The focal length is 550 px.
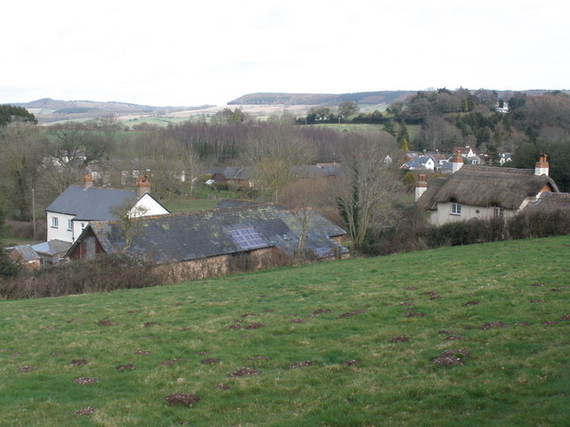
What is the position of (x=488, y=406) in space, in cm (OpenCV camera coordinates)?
(269, 256, 727)

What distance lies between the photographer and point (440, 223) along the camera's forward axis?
1591 inches

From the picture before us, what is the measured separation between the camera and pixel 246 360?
34.5 feet

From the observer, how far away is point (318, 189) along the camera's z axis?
50812 millimetres

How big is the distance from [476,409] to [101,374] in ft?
21.7

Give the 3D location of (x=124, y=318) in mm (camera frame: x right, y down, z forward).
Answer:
(-4272, 2781, 14641)

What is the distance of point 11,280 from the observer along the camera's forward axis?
73.4 feet

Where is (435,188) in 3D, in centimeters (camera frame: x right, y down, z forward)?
(1157, -196, 4247)

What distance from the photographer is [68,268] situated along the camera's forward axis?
23.1 meters

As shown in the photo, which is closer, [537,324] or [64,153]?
[537,324]

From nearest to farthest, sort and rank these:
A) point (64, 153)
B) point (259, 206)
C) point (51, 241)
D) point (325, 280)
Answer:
point (325, 280)
point (259, 206)
point (51, 241)
point (64, 153)

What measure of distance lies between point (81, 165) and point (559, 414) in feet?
215

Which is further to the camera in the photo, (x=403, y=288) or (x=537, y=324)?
(x=403, y=288)

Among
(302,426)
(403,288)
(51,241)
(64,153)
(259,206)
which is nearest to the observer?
(302,426)

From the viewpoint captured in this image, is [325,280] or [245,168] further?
[245,168]

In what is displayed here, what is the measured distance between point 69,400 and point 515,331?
26.4ft

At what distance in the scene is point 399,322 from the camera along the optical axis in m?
12.2

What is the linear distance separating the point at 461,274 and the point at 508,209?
21388 mm

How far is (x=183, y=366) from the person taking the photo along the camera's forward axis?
408 inches

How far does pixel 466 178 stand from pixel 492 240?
13.0 meters

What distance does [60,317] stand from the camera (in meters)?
15.2

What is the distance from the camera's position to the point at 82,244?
2956cm

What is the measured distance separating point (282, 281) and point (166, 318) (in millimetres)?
6335
